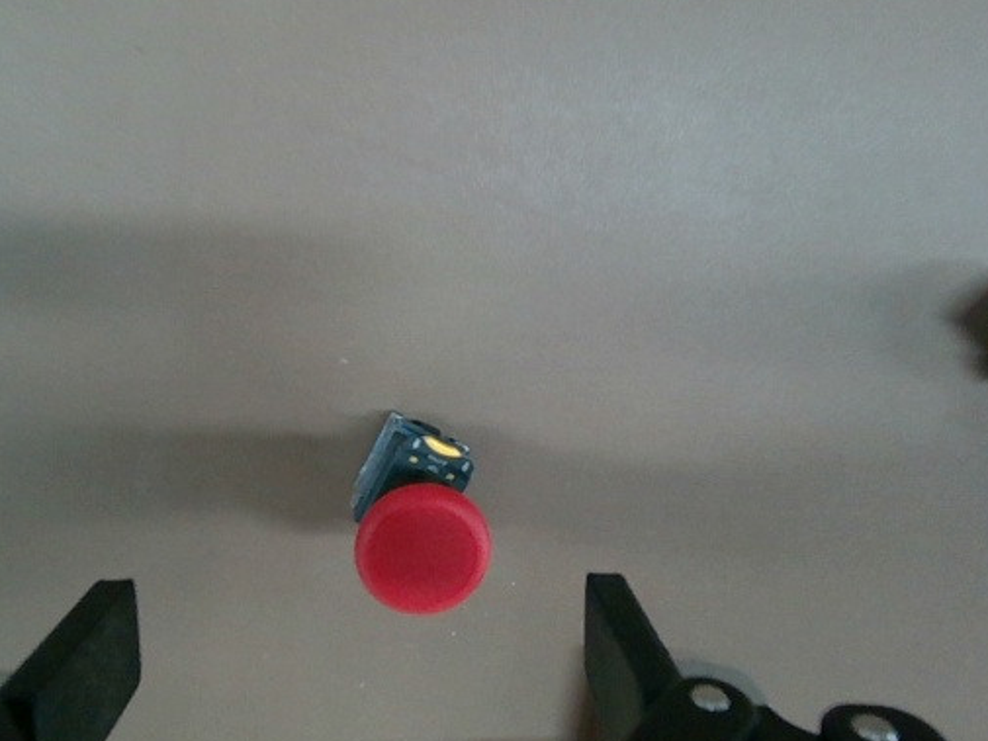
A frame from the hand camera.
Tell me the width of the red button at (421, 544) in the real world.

About 3.8 centimeters.

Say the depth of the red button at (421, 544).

About 21.4 centimeters.

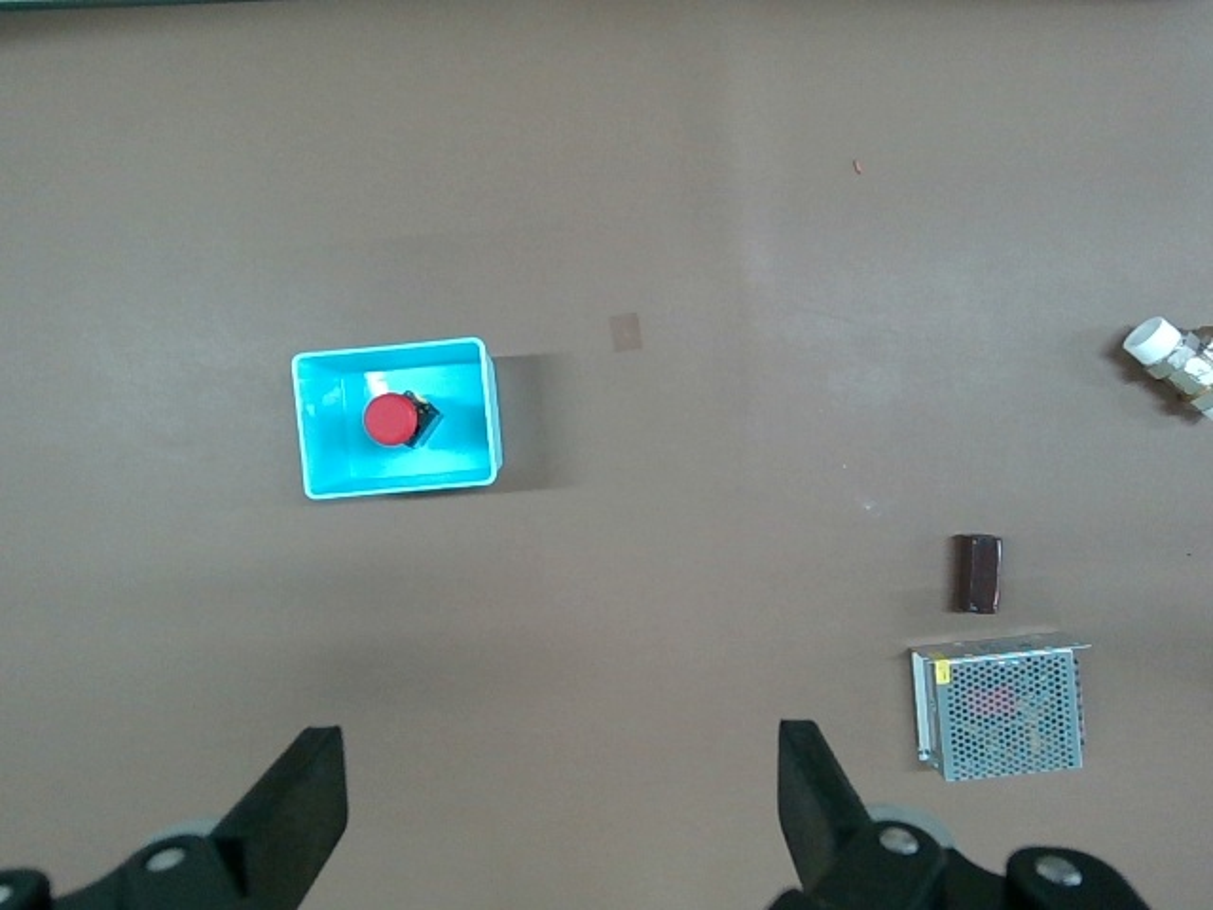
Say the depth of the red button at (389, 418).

About 53.1 centimeters.

